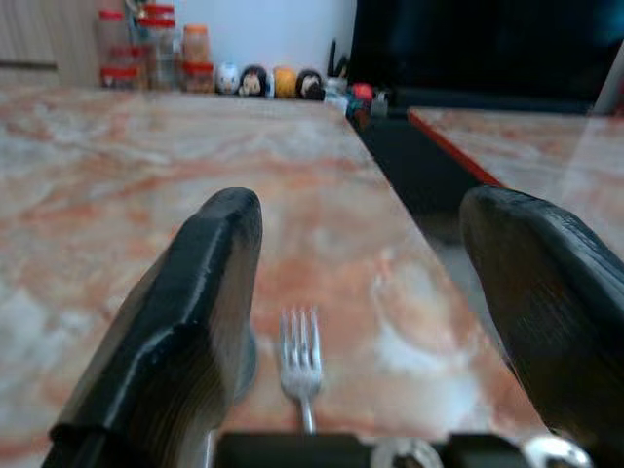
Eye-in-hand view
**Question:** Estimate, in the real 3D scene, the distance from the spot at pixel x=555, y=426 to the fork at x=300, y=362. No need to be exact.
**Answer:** 17 centimeters.

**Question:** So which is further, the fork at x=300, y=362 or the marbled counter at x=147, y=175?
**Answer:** The marbled counter.

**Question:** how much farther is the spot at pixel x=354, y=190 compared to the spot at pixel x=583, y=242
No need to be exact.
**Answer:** 38 centimeters.

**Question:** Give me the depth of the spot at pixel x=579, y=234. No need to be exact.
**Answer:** 7 centimeters.

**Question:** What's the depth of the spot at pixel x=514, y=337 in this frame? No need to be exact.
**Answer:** 8 centimeters.

